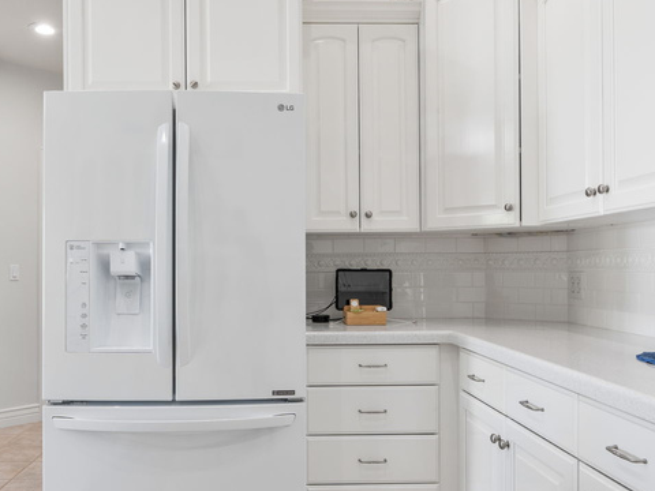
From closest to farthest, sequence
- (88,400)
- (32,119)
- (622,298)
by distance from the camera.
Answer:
(88,400)
(622,298)
(32,119)

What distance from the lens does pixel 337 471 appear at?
2.20 meters

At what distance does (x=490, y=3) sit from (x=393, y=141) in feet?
2.10

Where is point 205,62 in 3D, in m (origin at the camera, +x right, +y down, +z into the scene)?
(-0.48, -0.70, 2.25)

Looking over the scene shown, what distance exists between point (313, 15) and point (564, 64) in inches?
41.6

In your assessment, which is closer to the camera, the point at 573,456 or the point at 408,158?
the point at 573,456

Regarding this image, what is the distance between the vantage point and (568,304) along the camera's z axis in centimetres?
265

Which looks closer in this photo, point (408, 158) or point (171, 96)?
point (171, 96)

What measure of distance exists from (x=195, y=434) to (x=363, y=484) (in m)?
0.72

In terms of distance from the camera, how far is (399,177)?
103 inches

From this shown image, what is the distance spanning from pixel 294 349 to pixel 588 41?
1.36 meters

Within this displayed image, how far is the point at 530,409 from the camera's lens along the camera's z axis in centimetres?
166

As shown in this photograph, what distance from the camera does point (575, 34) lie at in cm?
208

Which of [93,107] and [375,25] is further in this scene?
[375,25]

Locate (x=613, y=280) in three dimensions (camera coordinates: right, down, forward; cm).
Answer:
(106, 14, 234)

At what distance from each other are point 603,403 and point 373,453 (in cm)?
110

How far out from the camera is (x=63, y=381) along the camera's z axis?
180cm

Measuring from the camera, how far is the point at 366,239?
9.40ft

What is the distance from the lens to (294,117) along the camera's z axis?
6.41 feet

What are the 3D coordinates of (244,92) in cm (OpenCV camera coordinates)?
(-30, -53, 206)

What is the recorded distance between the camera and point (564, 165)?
215 cm

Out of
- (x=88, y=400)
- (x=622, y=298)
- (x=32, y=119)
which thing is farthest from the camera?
(x=32, y=119)

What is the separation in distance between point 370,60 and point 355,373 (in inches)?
53.0
